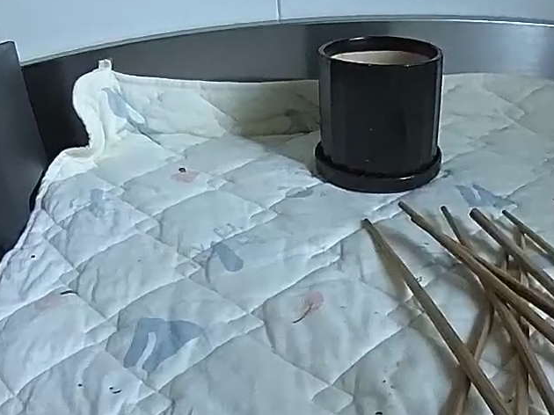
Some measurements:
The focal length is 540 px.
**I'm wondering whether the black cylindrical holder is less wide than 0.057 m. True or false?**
False.

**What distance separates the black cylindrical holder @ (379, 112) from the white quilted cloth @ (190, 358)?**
0.239 m.

